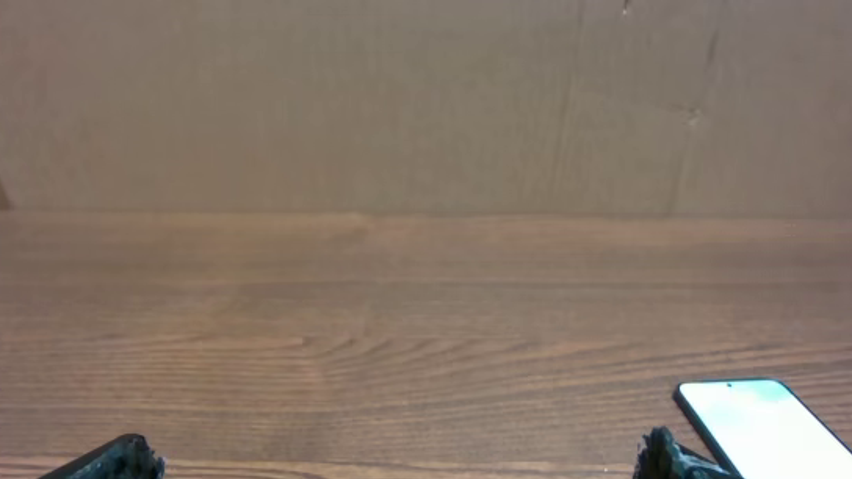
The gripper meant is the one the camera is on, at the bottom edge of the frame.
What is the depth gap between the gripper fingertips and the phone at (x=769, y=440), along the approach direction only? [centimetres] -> 16.1cm forward.
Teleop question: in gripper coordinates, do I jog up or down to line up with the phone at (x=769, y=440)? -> Go down.
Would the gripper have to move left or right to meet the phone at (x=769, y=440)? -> The phone at (x=769, y=440)? right.
